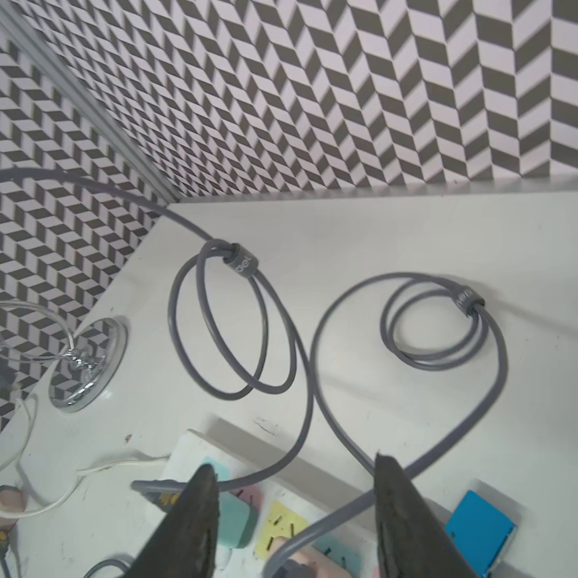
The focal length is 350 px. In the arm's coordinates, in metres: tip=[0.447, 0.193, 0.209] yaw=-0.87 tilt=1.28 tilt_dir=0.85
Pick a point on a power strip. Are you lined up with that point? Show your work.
Power strip: pixel (286, 511)
Going straight down, the gripper lands at: (425, 577)
Offset right in the picture ≈ -0.085 m
Offset up in the picture ≈ 0.039 m
Picture right, in the arm's axes = (cos(yaw), sin(yaw)) = (cos(-0.87), sin(-0.87)) = (0.645, -0.764)
Picture up, in the arm's axes = (-sin(yaw), cos(yaw)) = (0.764, 0.645)
Move = offset right · picture right + offset up · picture up = -0.085 · (0.645, -0.764) + 0.039 · (0.764, 0.645) = (-0.025, 0.090) m
Goal = tip + move = (0.447, 0.193) + (-0.025, 0.090) = (0.422, 0.283) m
Distance to move = √((-0.025)² + 0.090²) = 0.093 m
Lined up (within 0.02 m)? 0.093 ≥ 0.02, so no
